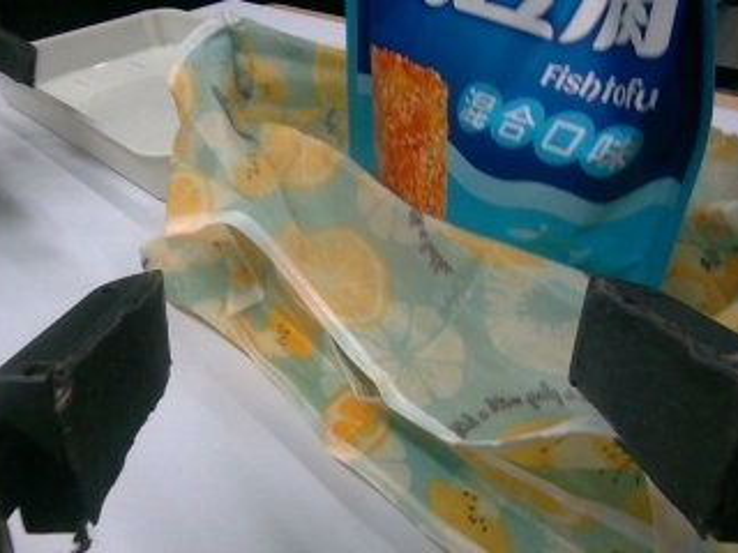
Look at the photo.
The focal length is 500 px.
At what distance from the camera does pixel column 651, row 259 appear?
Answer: ~177 millimeters
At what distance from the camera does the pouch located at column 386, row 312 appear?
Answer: ~185 millimeters
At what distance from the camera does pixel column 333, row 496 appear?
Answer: ~172 millimeters
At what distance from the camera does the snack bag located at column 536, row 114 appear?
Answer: ~160 millimeters
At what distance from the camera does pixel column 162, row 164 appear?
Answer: ~283 millimeters
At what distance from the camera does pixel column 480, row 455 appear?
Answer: ~144 millimeters
